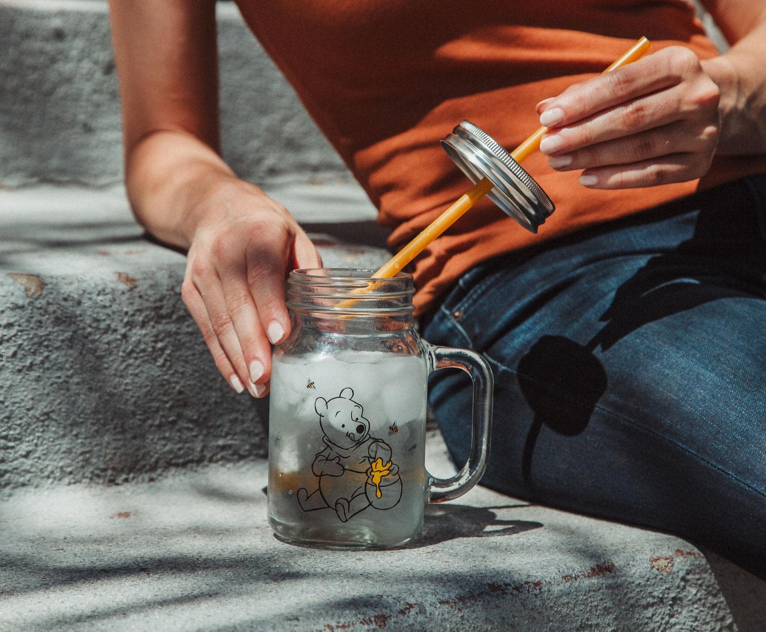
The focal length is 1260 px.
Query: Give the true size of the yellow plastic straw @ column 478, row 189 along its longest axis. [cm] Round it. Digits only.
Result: 21
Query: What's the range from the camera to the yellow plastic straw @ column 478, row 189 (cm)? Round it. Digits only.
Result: 65
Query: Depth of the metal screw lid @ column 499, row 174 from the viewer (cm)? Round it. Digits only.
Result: 63
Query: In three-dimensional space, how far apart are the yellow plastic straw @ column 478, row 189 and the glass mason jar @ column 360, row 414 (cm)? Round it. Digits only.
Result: 13
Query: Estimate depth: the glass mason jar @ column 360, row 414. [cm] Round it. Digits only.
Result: 63
